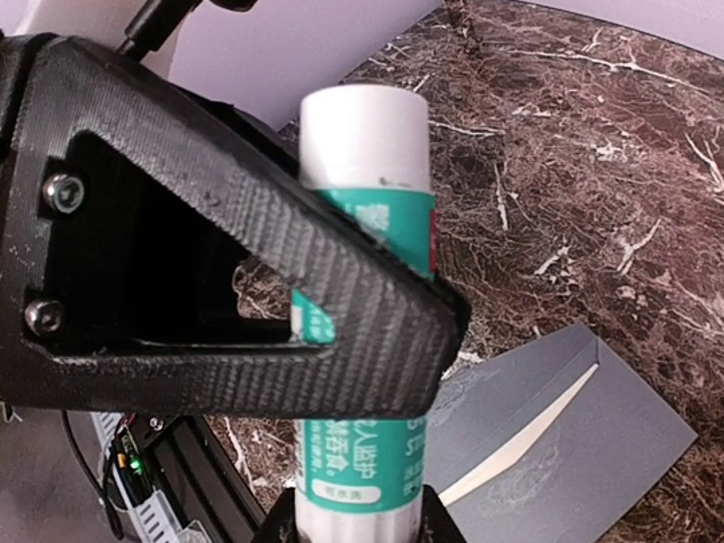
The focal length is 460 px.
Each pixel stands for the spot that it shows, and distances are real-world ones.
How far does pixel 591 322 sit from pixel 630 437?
97 mm

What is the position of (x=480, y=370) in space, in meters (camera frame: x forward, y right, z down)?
(0.338, 0.091, 0.076)

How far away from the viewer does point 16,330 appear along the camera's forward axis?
0.060 meters

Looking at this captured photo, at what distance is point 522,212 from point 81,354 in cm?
39.8

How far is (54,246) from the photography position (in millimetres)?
61

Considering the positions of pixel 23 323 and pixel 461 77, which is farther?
pixel 461 77

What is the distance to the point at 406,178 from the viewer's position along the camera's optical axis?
0.218ft

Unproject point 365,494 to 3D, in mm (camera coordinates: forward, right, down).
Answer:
(66, 1, 35)

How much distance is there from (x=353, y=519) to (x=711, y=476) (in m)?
0.310

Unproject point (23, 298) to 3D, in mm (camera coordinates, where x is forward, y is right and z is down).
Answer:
(60, -54, 4)

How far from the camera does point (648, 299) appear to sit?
0.317 m

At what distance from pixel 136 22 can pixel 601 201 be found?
1.309 ft

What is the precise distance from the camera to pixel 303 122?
0.230ft

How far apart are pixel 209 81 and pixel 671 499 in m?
0.657

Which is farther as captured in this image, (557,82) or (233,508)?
(557,82)

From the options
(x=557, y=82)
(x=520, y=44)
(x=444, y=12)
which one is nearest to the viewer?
(x=557, y=82)

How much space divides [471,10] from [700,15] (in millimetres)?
355

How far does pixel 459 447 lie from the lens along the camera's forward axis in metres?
0.313

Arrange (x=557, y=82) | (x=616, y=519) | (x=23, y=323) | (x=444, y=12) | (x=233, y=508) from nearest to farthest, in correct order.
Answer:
(x=23, y=323)
(x=616, y=519)
(x=233, y=508)
(x=557, y=82)
(x=444, y=12)

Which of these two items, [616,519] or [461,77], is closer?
[616,519]

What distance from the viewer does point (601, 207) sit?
1.235ft

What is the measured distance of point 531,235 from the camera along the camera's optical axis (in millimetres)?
389

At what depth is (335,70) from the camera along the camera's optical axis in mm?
662
